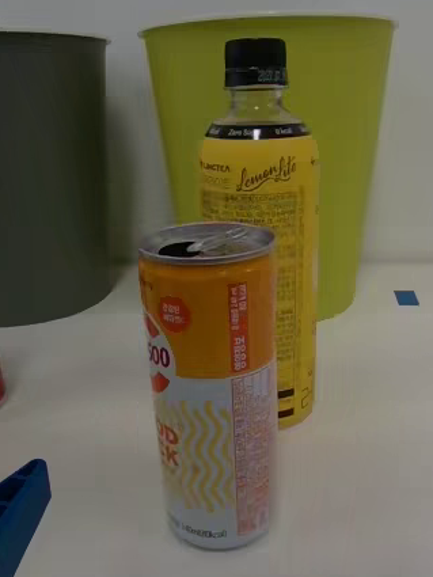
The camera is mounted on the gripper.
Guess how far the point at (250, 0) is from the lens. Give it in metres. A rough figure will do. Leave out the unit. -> 0.51
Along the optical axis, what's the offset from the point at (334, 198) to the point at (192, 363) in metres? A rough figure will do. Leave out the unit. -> -0.22
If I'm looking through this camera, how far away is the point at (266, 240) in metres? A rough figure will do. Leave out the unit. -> 0.20
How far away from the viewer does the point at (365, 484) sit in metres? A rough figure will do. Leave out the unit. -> 0.26
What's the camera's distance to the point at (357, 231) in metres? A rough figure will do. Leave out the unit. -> 0.44
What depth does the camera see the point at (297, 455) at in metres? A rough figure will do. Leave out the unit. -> 0.28
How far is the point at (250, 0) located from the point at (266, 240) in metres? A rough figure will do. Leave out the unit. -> 0.40
